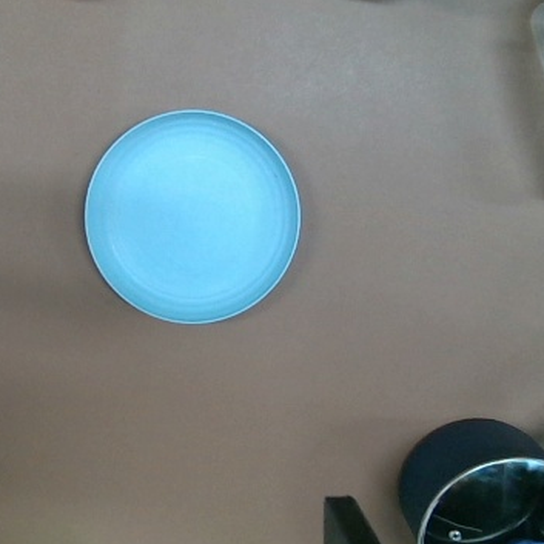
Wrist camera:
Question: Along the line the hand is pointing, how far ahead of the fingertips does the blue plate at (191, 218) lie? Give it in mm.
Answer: 421 millimetres

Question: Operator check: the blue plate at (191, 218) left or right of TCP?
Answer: right

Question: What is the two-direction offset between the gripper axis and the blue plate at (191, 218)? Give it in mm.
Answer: right by 16 millimetres; up by 80 millimetres

